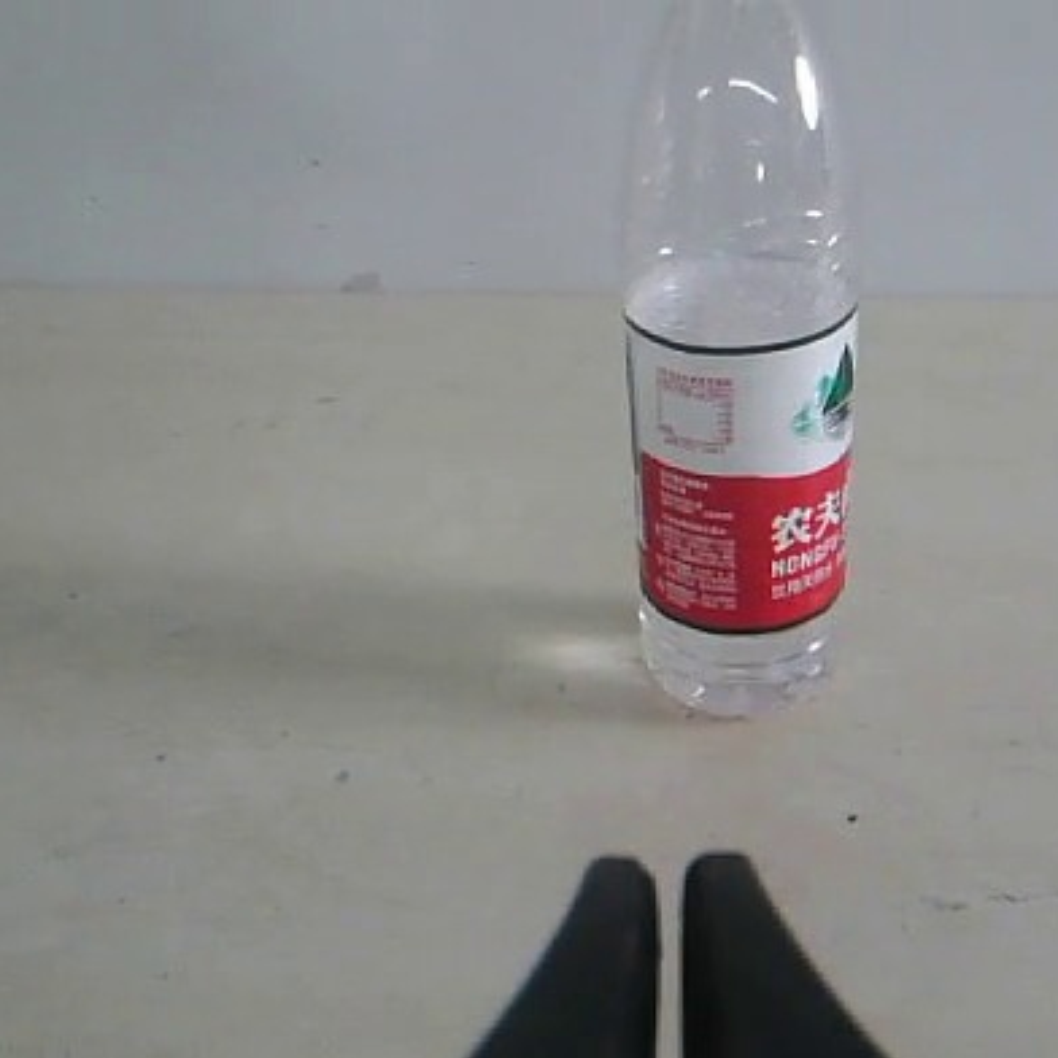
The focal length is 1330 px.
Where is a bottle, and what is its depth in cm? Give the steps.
Position in the image: (743, 295)
Endpoints: (627, 358), (856, 358)
Apparent size = 856 - 627 = 229 px
Physical size ~ 6.2 cm
Distance = focal length * physical size / apparent size = 1330 * 6.2 / 229 = 36.0 cm
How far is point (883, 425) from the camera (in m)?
0.57
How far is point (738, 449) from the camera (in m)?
0.35
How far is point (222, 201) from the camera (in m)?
0.68
